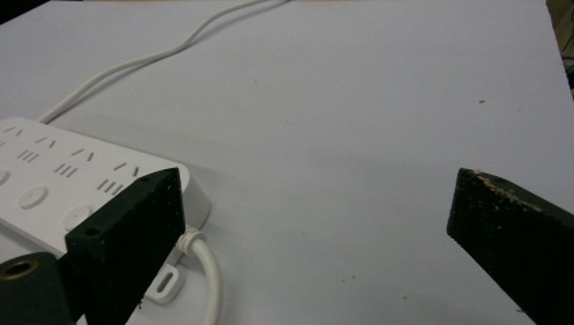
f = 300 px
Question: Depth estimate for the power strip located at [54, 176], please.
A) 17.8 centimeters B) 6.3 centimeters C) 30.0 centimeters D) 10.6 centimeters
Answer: A

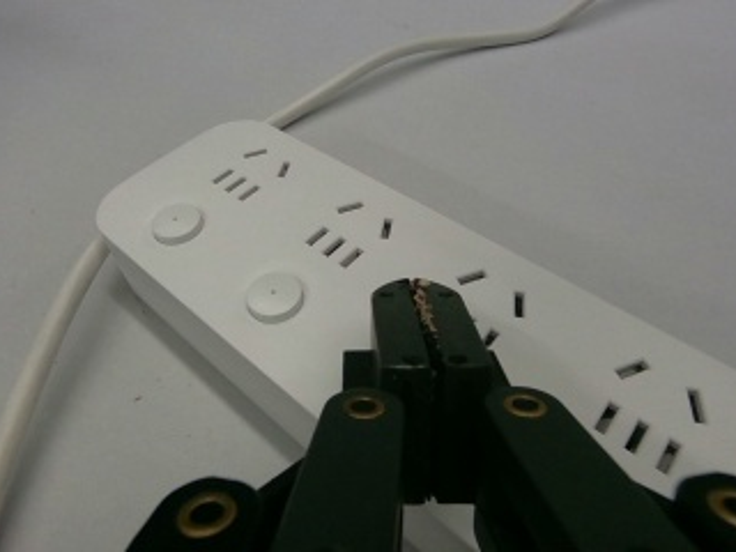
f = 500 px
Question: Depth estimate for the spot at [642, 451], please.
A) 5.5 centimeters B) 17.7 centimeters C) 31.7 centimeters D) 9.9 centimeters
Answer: D

